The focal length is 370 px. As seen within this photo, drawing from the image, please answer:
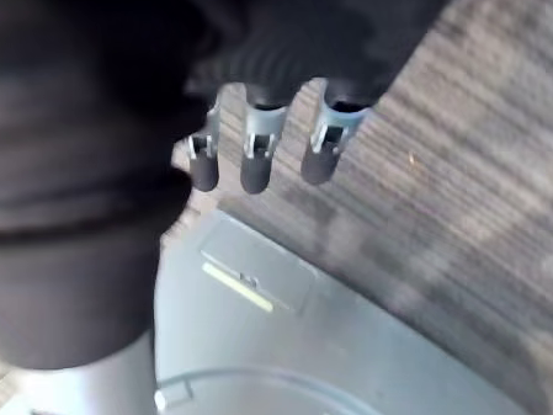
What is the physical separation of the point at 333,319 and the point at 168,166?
435 mm

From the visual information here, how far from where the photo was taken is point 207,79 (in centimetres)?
7.4

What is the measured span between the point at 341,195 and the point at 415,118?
117mm

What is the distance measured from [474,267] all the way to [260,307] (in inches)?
10.48

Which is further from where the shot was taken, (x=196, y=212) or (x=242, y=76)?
(x=196, y=212)

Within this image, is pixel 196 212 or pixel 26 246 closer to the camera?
pixel 26 246

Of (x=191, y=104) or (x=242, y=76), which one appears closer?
(x=191, y=104)

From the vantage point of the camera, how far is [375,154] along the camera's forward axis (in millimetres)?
446

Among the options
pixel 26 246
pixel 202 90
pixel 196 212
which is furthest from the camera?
pixel 196 212

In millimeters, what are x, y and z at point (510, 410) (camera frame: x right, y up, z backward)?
(293, -259, -505)

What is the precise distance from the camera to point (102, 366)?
5.7 cm

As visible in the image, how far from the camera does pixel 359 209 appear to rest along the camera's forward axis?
1.585 ft

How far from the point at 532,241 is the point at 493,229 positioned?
4.1 cm

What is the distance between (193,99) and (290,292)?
1.362 feet

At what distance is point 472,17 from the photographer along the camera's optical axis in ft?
1.200

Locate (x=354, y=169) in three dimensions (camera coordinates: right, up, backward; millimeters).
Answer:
(89, 44, -459)

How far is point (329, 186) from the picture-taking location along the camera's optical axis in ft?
1.563

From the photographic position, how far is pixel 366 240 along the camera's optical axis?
50.2 centimetres

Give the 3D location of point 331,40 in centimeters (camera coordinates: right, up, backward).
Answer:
(1.1, 3.5, -8.3)

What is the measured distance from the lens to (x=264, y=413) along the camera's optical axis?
0.331m

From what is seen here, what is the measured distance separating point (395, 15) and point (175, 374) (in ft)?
1.053

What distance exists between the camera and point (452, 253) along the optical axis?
48.4 centimetres

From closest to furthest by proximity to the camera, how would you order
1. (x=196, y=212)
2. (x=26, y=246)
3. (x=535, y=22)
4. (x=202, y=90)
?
(x=26, y=246) < (x=202, y=90) < (x=535, y=22) < (x=196, y=212)
